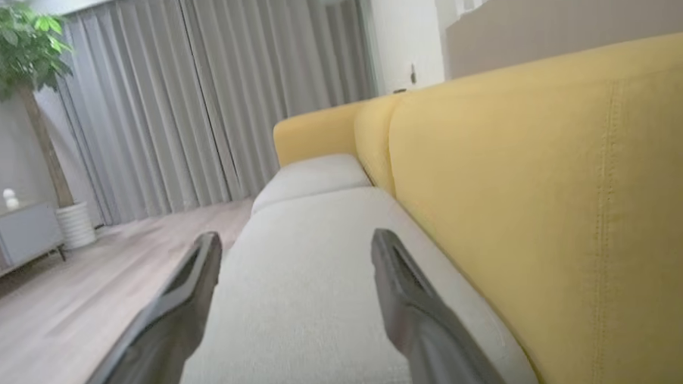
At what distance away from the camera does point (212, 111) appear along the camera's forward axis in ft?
11.394

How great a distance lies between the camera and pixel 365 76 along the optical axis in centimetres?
353.0

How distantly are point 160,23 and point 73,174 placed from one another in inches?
64.75

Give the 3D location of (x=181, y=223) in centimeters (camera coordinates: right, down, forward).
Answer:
(-138.6, 26.7, 308.3)

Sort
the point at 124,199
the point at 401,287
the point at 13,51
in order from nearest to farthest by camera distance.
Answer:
the point at 401,287
the point at 13,51
the point at 124,199

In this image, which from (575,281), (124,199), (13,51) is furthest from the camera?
(124,199)

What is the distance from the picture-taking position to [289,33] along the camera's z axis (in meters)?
3.405

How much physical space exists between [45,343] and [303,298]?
1.437m

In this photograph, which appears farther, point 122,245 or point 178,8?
point 178,8

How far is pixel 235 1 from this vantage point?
3.323 metres

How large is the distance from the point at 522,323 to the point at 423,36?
1590 millimetres

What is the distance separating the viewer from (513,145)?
0.532m

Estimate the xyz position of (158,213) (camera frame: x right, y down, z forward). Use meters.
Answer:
(-1.864, 0.221, 3.605)

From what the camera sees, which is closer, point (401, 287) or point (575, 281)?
point (401, 287)

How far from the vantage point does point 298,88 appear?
3498 mm

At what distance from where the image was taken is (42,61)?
99.07 inches

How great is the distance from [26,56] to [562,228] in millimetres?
3425

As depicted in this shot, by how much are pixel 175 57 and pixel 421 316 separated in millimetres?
3844

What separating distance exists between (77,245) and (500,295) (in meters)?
3.299

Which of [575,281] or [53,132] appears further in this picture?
[53,132]

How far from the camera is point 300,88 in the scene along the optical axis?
3.499m

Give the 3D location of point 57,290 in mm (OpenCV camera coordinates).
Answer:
(-1659, 575, 1952)

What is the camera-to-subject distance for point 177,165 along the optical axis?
3.539 metres
